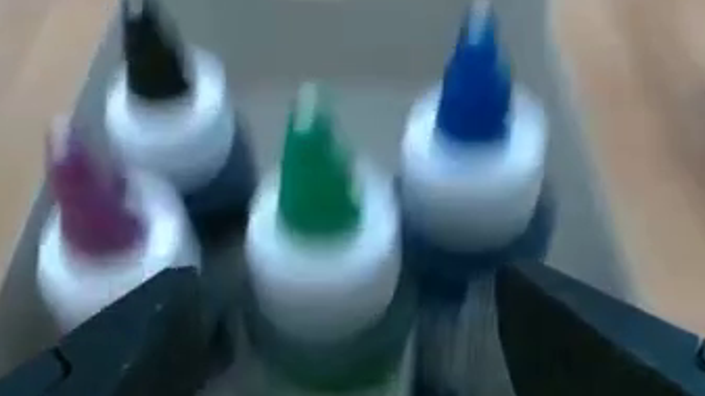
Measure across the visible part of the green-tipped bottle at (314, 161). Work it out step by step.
Actual size ≈ 1.3 cm
Opposite edges: (281, 161), (352, 161)
Size in pixels = 352 − 281 = 71 px
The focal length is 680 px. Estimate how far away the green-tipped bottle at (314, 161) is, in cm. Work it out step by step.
Distance = focal length × actual size / size in pixels = 680 × 1.3 / 71 = 12.5 cm
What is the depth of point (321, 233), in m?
0.123
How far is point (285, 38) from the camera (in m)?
0.280
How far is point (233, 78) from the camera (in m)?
0.294
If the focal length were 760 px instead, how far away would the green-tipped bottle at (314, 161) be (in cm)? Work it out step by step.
Distance = focal length × actual size / size in pixels = 760 × 1.3 / 71 = 13.9 cm
